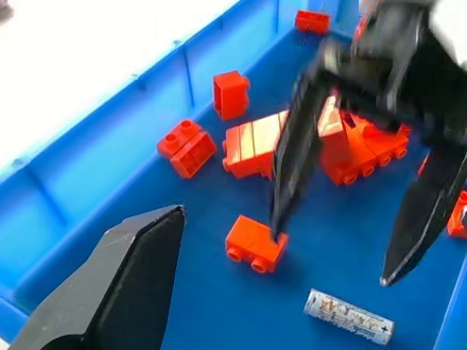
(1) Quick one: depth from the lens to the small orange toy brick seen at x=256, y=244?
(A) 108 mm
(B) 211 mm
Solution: B
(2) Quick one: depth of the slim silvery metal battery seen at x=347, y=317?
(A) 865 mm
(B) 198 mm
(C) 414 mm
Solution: B
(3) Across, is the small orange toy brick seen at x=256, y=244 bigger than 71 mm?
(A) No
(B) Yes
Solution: A
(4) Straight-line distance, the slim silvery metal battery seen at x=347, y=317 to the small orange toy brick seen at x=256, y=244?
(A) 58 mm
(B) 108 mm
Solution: A
